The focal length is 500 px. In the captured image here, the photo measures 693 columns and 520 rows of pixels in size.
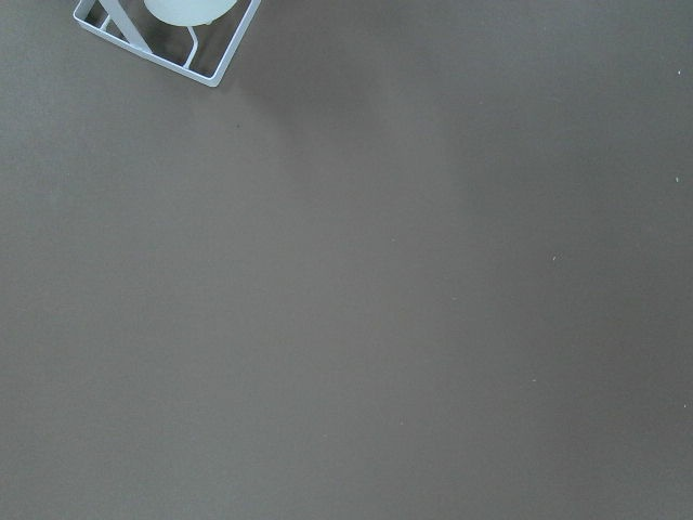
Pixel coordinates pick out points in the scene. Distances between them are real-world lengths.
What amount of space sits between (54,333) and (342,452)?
0.25m

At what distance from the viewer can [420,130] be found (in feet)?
1.41

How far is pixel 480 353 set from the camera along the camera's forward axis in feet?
1.34

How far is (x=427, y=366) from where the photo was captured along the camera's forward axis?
16.00 inches

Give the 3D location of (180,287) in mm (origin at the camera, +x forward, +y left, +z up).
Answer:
(410, 135, -20)

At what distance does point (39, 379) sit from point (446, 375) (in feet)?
1.06

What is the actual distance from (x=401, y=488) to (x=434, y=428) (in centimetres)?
5.3

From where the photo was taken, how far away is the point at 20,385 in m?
0.40

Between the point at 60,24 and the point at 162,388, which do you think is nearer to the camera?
the point at 162,388

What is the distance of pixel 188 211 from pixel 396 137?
18.5 cm

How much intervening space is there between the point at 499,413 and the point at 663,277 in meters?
0.18

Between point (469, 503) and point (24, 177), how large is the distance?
0.45 metres

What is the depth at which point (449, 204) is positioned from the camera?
1.385 ft

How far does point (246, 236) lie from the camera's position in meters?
0.41

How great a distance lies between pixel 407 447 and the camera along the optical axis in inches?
15.70

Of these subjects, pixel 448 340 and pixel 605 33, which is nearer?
pixel 448 340

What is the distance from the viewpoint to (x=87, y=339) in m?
0.40

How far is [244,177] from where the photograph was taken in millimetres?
421

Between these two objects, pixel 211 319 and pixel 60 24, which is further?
pixel 60 24

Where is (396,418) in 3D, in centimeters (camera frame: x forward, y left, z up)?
(40.1, -4.0, -12.4)

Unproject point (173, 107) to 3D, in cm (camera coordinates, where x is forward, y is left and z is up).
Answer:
(42.7, 14.7, 13.1)
